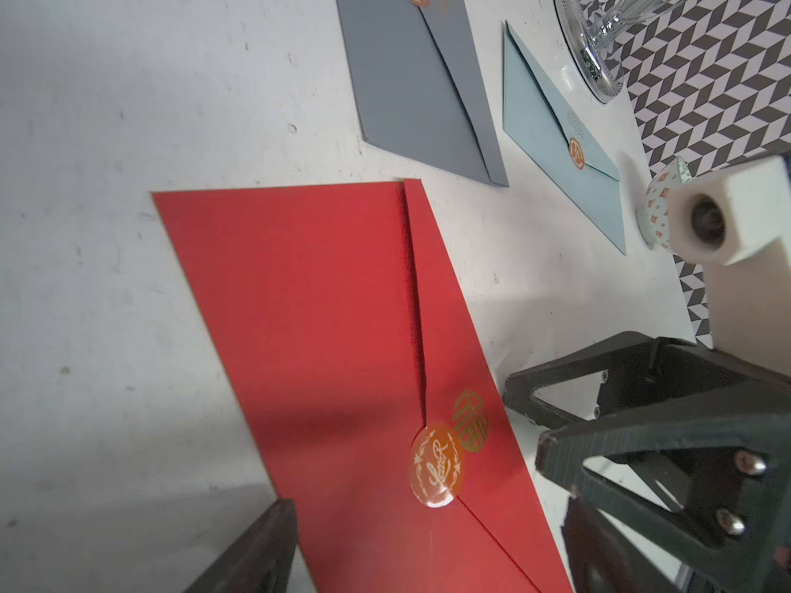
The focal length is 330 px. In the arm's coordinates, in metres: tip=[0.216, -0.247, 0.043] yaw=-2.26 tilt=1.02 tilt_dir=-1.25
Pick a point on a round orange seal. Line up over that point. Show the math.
Round orange seal: at (436, 447)
Spot straight below the gripper: (359, 495)
Gap right in the image ≈ 0.038 m
Gap up in the image ≈ 0.014 m
Image right, in the arm's axes = (cos(yaw), sin(yaw)) = (cos(-2.26), sin(-2.26)) = (-0.636, -0.772)
Image up, in the arm's axes = (-sin(yaw), cos(yaw)) = (0.772, -0.636)
Move = gap right × image right + gap up × image up = 0.038 × (-0.636, -0.772) + 0.014 × (0.772, -0.636) = (-0.013, -0.038) m
Goal = tip + move = (0.216, -0.247) + (-0.013, -0.038) = (0.203, -0.285) m
Length of the move = √((-0.013)² + (-0.038)²) = 0.040 m
Lined up before moving (within 0.02 m)? 0.040 ≥ 0.02, so no
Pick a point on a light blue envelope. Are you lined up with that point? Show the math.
Light blue envelope: at (541, 122)
Spot straight below the gripper: (359, 495)
Gap right in the image ≈ 0.159 m
Gap up in the image ≈ 0.263 m
Image right, in the arm's axes = (cos(yaw), sin(yaw)) = (cos(-2.26), sin(-2.26)) = (-0.636, -0.772)
Image up, in the arm's axes = (-sin(yaw), cos(yaw)) = (0.772, -0.636)
Move = gap right × image right + gap up × image up = 0.159 × (-0.636, -0.772) + 0.263 × (0.772, -0.636) = (0.102, -0.290) m
Goal = tip + move = (0.216, -0.247) + (0.102, -0.290) = (0.318, -0.537) m
Length of the move = √(0.102² + (-0.290)²) = 0.307 m
Lined up (within 0.02 m)? 0.307 ≥ 0.02, so no
